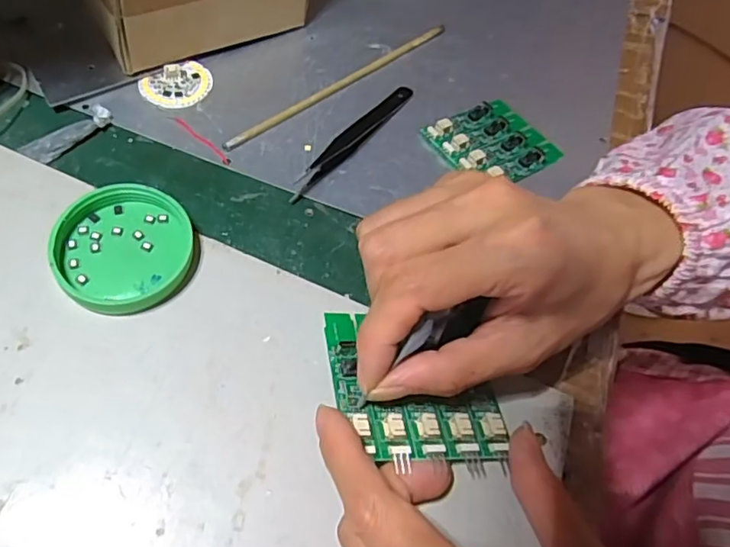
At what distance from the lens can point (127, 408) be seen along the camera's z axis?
8.66 inches

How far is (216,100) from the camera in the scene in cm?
32.5

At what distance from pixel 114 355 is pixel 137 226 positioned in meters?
0.07

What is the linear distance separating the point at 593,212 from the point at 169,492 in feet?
0.67

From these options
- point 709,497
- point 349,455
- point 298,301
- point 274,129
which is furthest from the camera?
point 709,497

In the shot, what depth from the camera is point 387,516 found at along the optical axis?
0.586 ft

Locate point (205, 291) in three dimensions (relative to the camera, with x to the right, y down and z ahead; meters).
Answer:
(-0.074, 0.008, 0.251)

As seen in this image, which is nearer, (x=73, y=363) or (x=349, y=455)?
(x=349, y=455)

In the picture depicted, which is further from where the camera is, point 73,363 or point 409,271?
point 73,363

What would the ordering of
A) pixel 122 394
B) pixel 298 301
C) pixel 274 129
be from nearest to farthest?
pixel 122 394 → pixel 298 301 → pixel 274 129

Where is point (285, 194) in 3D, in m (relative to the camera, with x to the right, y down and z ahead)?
(-0.044, -0.043, 0.298)

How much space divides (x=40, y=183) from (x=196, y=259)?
0.310ft

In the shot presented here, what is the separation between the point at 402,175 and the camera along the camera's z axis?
12.45 inches

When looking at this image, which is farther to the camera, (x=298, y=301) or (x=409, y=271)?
(x=298, y=301)

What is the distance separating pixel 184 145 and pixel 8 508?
0.651 feet

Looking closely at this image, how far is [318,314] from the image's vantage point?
254mm

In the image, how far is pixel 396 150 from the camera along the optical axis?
32.5 centimetres

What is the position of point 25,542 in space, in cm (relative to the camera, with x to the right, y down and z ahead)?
(-12.2, 9.7, 18.9)

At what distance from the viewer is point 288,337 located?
24.7 cm

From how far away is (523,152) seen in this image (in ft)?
1.10

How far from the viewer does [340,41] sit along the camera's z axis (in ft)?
1.22

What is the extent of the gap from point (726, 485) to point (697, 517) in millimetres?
25

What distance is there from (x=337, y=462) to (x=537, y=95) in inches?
10.79
